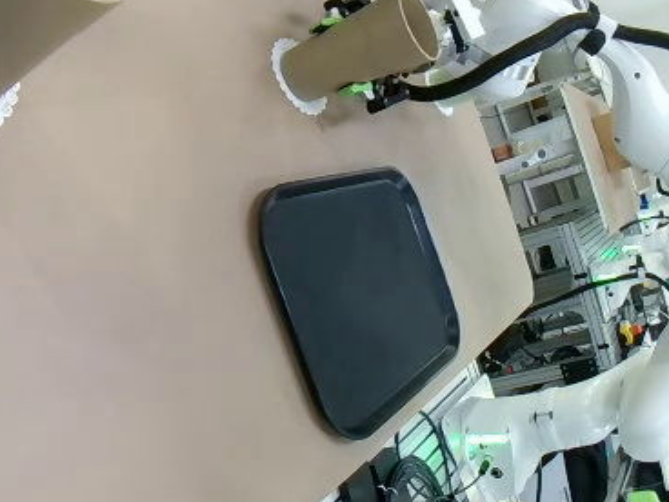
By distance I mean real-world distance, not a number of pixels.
Going straight from the point at (120, 142) to the point at (0, 179) covers 119mm.
The Euclidean distance from the point at (20, 448) to the point at (309, 331) measures 321mm.
In this image, the point at (539, 346) is behind the point at (309, 331) by roughly 2140mm.
The distance of the point at (213, 33) from the point at (539, 346) is about 2450mm.
From where the picture was taken, the point at (0, 179) is about 410mm away.
From where the picture was taken, the point at (213, 33) is about 641mm away.
